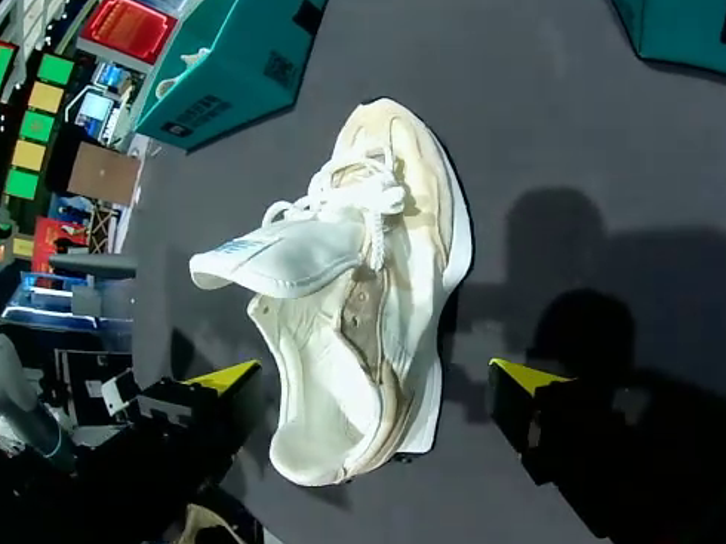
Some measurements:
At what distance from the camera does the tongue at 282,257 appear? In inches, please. 5.2 inches
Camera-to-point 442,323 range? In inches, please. 9.3 inches
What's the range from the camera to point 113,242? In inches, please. 148.5 inches
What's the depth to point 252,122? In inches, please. 16.6 inches
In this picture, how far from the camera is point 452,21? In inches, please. 9.5 inches
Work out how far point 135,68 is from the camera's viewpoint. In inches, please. 167.5 inches
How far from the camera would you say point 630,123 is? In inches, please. 6.0 inches
